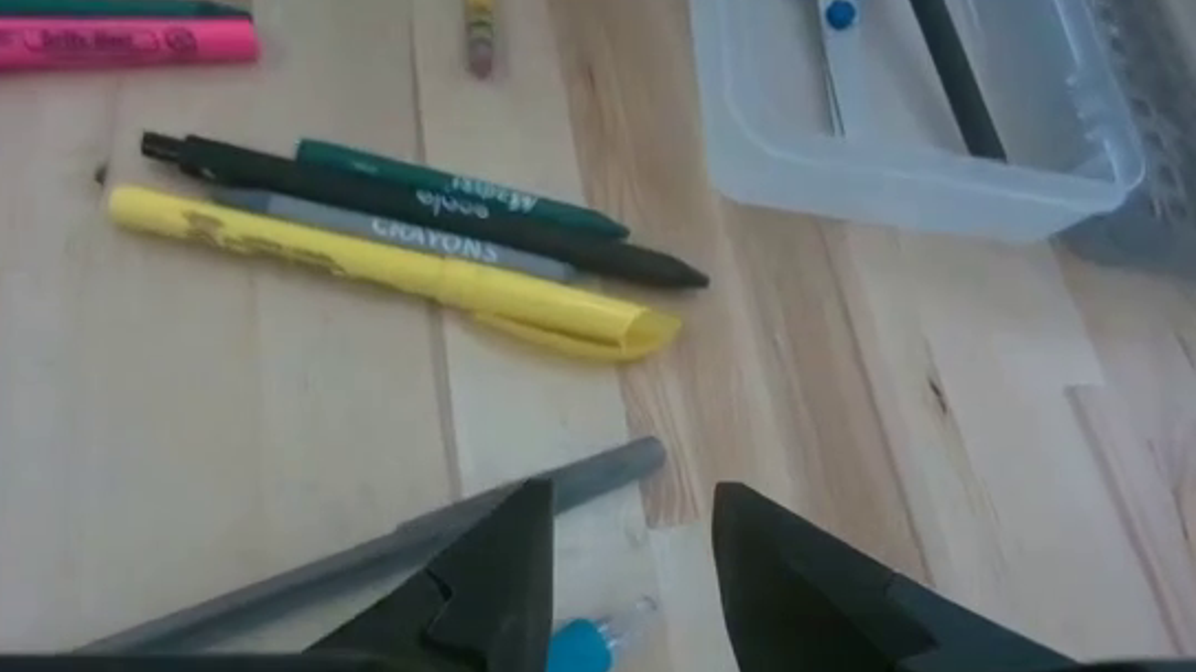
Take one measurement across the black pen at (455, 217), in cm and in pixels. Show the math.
True span ≈ 14.5 cm
Endpoints: (141, 142), (707, 278)
Span in the image = √((707 − 141)² + (278 − 142)²) = 582 px
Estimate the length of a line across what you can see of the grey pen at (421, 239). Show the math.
True span ≈ 9.0 cm
Endpoints: (215, 191), (575, 275)
Span in the image = √((575 − 215)² + (275 − 191)²) = 370 px
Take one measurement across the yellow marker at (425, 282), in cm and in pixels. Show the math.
True span ≈ 13.4 cm
Endpoints: (109, 200), (663, 345)
Span in the image = √((663 − 109)² + (345 − 200)²) = 573 px
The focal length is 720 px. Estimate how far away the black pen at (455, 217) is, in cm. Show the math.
Depth = focal length × true span / span in the image = 720 × 14.5 / 582 = 17.9 cm
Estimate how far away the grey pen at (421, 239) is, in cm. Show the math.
Depth = focal length × true span / span in the image = 720 × 9.0 / 370 = 17.5 cm
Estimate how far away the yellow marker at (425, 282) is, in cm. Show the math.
Depth = focal length × true span / span in the image = 720 × 13.4 / 573 = 16.8 cm
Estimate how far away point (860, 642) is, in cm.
6.3
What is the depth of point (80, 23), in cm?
17.0
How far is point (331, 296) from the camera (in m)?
0.17
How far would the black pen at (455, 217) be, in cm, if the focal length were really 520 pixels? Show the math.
Depth = focal length × true span / span in the image = 520 × 14.5 / 582 = 13.0 cm
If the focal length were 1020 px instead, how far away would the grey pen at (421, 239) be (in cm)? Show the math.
Depth = focal length × true span / span in the image = 1020 × 9.0 / 370 = 24.8 cm
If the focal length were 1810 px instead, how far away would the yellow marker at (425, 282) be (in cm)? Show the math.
Depth = focal length × true span / span in the image = 1810 × 13.4 / 573 = 42.3 cm
